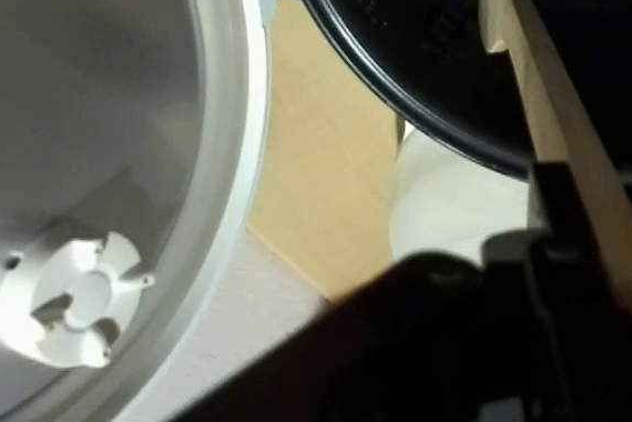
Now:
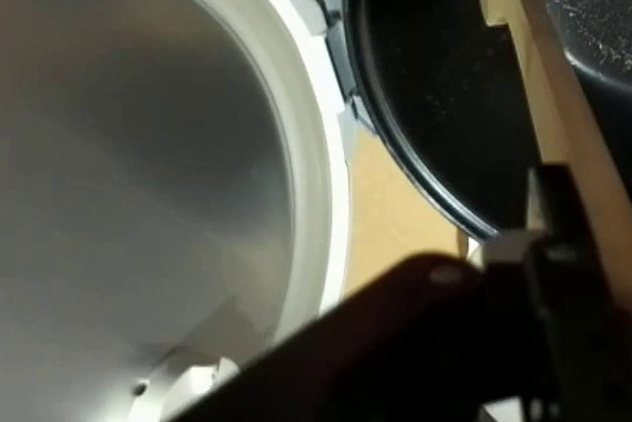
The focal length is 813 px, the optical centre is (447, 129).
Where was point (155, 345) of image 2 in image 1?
[31, 216]
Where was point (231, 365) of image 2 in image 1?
[125, 245]
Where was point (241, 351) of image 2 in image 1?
[137, 228]
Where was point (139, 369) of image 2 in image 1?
[11, 240]
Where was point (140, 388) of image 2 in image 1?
[12, 261]
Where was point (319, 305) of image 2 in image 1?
[231, 184]
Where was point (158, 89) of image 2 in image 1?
out of view
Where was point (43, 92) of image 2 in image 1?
out of view
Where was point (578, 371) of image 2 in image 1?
on the gripper
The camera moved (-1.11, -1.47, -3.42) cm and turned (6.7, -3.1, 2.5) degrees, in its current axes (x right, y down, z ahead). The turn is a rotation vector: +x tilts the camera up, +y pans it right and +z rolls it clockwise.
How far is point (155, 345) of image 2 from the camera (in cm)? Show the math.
Match in image 1: (31, 216)
Lens distortion: small
Corrected for the turn = (31, 216) rotated by (-6.7, 3.1, -2.5) degrees = (83, 327)
Shift in x = 83 - 155 = -72 px
Pixels from centre = 83 - 447 = -364 px
Depth = (focal length * move right - pixels from centre * move ahead) / shift = (813 * (-1.11) - (-364) * (-3.42)) / (-72) = (-902.43 - 1244.88) / (-72) = -2147.31 / (-72) = 29.8 cm
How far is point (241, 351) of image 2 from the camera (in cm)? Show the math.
Match in image 1: (137, 228)
Lens distortion: small
Corrected for the turn = (137, 228) rotated by (-6.7, 3.1, -2.5) degrees = (187, 336)
Shift in x = 187 - 241 = -54 px
Pixels from centre = 187 - 447 = -260 px
Depth = (focal length * move right - pixels from centre * move ahead) / shift = (813 * (-1.11) - (-260) * (-3.42)) / (-54) = (-902.43 - 889.2) / (-54) = -1791.63 / (-54) = 33.2 cm
